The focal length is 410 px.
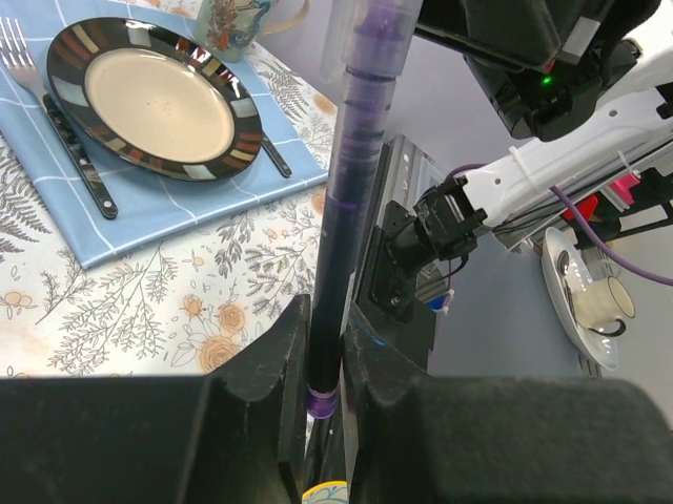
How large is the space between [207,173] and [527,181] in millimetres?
342

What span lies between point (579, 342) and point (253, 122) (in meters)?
0.70

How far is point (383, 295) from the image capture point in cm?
52.8

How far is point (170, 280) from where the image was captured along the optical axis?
0.38 m

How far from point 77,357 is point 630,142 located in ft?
1.72

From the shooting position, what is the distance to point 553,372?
27.67 inches

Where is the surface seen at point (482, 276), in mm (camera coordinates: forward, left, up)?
(711, -266, -36)

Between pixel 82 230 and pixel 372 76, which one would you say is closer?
pixel 372 76

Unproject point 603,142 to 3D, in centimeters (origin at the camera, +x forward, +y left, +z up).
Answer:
(40.0, -26.9, 11.1)

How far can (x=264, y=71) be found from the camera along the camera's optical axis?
0.62 m

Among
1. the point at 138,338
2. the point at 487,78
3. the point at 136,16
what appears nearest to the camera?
the point at 487,78

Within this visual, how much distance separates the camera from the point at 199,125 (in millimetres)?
473

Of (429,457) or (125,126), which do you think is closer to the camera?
(429,457)

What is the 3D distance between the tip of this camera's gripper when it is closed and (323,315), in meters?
0.04

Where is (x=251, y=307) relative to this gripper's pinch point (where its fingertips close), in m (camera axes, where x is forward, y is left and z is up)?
(0.265, 0.075, -0.033)

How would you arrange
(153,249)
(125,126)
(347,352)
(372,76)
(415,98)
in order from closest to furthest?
1. (372,76)
2. (347,352)
3. (153,249)
4. (125,126)
5. (415,98)

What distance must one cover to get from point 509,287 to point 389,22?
29.98 inches

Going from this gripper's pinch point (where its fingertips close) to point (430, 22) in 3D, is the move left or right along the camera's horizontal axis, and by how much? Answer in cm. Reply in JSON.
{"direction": "right", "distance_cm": 3.0}

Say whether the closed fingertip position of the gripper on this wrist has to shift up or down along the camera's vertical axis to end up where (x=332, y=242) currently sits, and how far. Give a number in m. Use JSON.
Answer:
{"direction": "up", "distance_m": 0.021}

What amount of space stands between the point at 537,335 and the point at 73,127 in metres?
0.75

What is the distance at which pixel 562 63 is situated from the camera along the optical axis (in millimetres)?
210

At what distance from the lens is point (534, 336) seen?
72.1cm

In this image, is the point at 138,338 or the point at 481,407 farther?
the point at 138,338

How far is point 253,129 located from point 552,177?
34.4 centimetres

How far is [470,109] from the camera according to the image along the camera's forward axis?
0.71 meters

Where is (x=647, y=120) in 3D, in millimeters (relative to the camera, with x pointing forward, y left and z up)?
(377, -295, 126)

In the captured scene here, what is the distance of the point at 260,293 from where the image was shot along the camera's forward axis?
42.8 cm
